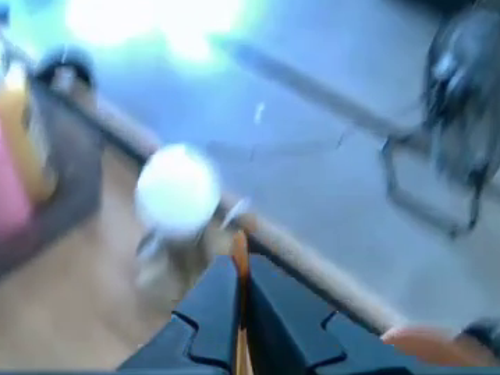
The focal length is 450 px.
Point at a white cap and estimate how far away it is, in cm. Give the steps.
Position in the image: (180, 184)
Edge pixels: (153, 227), (201, 155)
Size in pixels = √((201 - 153)² + (227 - 155)²) = 87 px
Actual size ≈ 6.0 cm
Distance from the camera = focal length · actual size / size in pixels = 450 · 6.0 / 87 = 31.0 cm
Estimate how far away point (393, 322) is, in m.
0.39
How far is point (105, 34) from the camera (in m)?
2.14
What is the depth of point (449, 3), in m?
2.37
